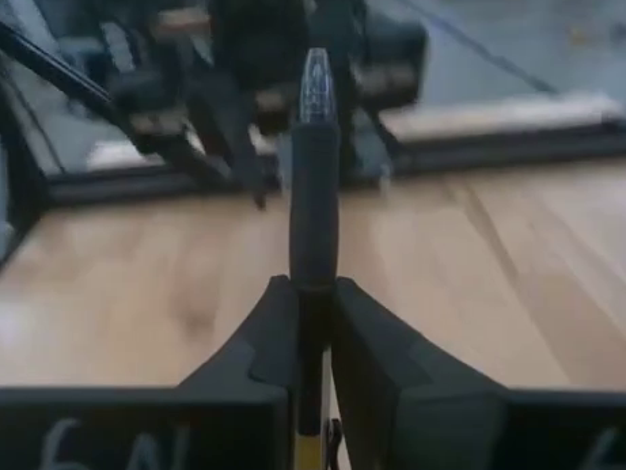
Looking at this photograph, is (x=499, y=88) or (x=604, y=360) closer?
(x=604, y=360)

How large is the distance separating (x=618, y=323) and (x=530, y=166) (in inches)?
9.28

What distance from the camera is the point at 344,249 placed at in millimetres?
417

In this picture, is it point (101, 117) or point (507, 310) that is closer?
point (507, 310)

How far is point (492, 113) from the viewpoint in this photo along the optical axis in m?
0.614

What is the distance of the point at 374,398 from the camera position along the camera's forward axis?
0.225ft

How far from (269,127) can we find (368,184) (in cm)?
23.8

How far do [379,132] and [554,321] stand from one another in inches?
10.84

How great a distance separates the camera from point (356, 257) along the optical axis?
406mm

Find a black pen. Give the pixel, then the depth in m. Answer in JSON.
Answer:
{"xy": [313, 184], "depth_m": 0.104}

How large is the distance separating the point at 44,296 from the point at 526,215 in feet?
1.509

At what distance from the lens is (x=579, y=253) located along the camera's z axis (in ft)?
1.297

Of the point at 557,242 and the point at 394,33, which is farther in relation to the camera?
the point at 557,242

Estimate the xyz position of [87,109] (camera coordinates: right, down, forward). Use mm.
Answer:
(-243, -136, 453)

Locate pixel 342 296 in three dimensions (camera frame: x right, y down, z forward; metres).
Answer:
(0.006, 0.013, 0.095)

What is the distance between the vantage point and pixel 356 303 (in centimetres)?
9.3

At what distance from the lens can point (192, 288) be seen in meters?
0.384

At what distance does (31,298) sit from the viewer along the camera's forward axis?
15.10 inches
